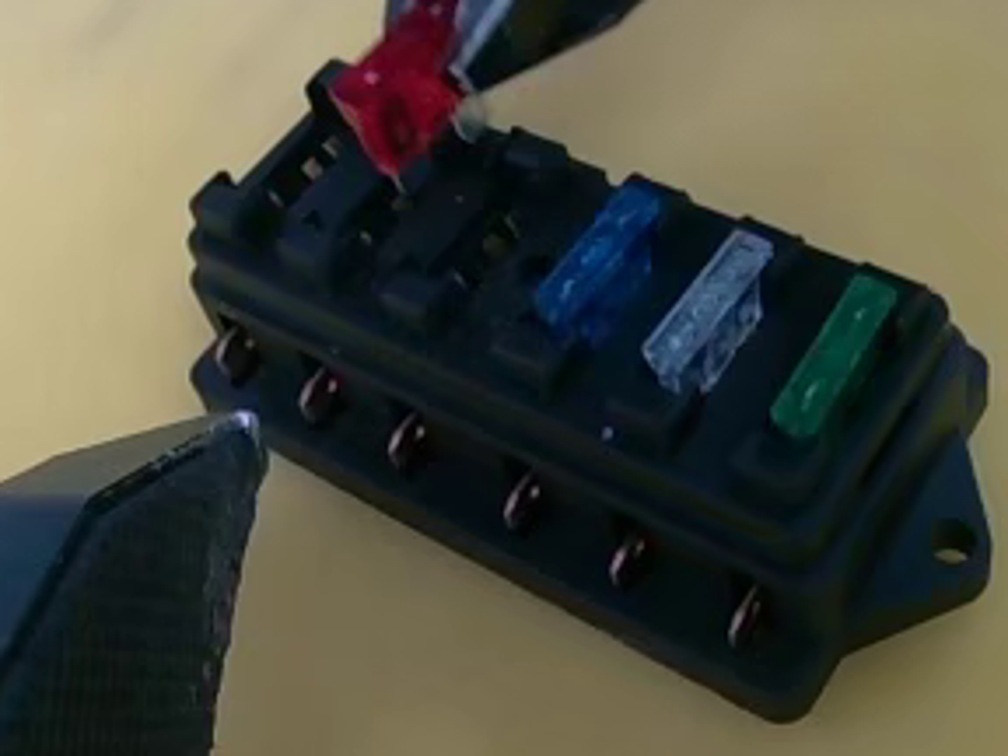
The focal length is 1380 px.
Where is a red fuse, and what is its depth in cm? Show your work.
Location: (400, 96)
Opposite edges: (380, 42), (454, 116)
Apparent size = sqrt((454 - 380)^2 + (116 - 42)^2) = 105 px
True size ≈ 1.1 cm
Depth = focal length * true size / apparent size = 1380 * 1.1 / 105 = 14.5 cm
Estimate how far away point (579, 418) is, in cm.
14.2
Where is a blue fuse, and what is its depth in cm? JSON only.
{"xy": [603, 257], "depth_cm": 14.6}
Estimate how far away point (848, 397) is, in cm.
13.6
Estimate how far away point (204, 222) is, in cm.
16.4
